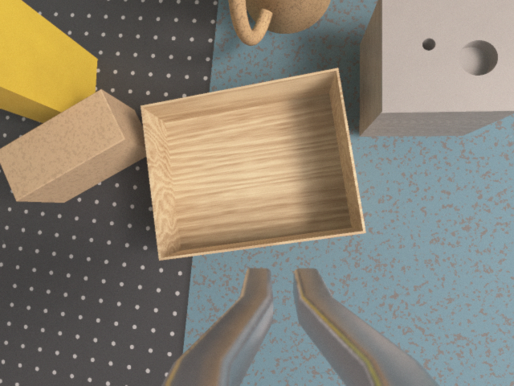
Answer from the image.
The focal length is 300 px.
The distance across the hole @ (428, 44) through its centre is 0.8 cm.
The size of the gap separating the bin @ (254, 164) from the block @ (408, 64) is 1.7 cm.
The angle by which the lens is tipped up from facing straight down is 7°.
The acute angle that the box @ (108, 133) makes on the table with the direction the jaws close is 28°.
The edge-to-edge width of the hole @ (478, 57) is 2.1 cm.
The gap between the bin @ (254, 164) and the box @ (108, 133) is 1.3 cm.
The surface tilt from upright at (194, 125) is 90°.
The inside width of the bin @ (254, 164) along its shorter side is 11.0 cm.
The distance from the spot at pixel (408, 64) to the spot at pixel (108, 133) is 20.6 cm.
